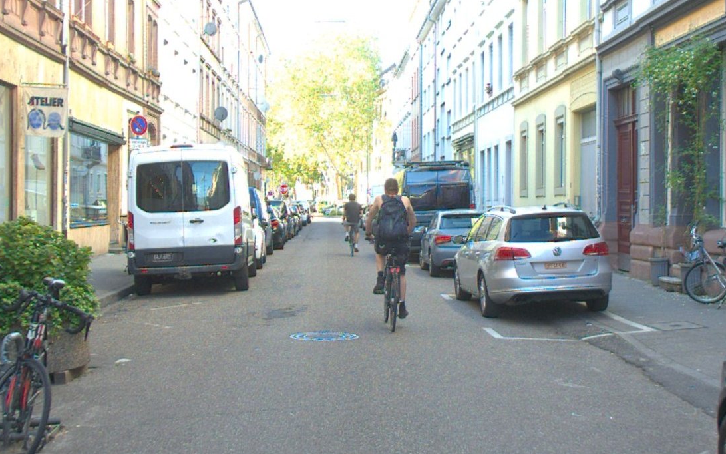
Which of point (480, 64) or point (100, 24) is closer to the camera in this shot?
point (100, 24)

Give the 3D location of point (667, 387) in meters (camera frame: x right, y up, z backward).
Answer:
(2.69, -1.35, -9.46)

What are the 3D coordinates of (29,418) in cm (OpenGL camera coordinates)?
(-226, -123, -734)

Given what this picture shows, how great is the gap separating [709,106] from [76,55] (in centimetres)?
1460

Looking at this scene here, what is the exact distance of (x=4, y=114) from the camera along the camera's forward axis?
20.6m

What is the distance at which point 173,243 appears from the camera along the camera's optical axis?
1841cm

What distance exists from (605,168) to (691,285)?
8.16 meters

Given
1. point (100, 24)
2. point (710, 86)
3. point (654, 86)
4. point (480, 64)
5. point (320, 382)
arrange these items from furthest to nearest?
1. point (480, 64)
2. point (100, 24)
3. point (654, 86)
4. point (710, 86)
5. point (320, 382)

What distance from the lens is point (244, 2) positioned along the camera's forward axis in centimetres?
6923

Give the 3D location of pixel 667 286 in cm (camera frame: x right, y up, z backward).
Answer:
(503, -94, -1771)

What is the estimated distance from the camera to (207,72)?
52203 mm

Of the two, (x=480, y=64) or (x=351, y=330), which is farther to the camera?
(x=480, y=64)

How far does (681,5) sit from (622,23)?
13.7 ft

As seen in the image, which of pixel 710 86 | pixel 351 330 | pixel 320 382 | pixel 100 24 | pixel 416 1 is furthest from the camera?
pixel 416 1

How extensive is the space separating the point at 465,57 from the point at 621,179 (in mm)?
24229

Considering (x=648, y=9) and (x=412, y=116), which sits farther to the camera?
(x=412, y=116)

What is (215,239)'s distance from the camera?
18415 mm

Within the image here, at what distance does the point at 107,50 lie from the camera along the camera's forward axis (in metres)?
28.1

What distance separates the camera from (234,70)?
66.0m

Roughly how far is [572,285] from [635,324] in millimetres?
1127

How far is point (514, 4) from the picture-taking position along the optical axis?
34860 mm

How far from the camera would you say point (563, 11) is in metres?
28.2

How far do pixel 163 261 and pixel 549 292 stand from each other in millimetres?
7092
